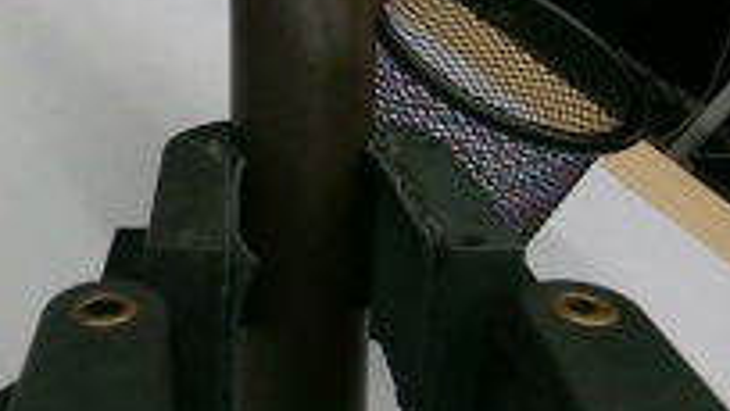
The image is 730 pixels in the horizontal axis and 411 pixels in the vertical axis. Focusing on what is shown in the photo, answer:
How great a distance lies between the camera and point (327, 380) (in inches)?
3.87

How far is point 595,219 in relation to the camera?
0.371 meters

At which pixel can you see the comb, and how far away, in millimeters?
[302, 73], 94 millimeters

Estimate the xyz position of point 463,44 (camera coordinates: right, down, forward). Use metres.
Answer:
(0.033, -0.055, 0.272)

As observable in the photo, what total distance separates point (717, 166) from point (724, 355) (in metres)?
1.700

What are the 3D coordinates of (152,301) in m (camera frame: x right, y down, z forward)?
(-0.020, 0.009, 0.071)

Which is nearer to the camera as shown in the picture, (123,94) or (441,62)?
(441,62)

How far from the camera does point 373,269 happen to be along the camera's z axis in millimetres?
97

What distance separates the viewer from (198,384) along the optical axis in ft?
0.248

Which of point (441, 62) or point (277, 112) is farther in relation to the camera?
point (441, 62)

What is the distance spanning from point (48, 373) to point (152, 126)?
0.795 ft

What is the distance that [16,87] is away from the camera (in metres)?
0.274

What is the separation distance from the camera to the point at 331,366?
98 millimetres

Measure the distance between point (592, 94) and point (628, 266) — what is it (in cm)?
12.4

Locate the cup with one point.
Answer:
[506,94]

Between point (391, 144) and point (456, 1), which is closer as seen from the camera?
point (391, 144)

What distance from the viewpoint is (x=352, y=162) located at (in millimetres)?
97

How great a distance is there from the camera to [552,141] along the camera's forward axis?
0.205 m

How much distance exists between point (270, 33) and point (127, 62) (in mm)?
239
